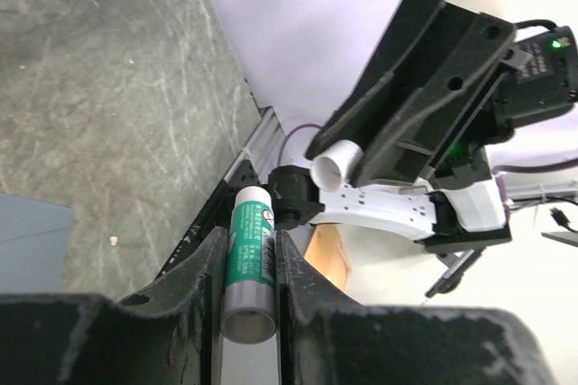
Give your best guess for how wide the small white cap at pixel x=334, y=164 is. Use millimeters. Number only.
17

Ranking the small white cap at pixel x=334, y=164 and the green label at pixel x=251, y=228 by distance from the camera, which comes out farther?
small white cap

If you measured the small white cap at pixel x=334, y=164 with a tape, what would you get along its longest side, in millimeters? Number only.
27

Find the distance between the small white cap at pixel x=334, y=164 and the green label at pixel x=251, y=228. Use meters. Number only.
0.054

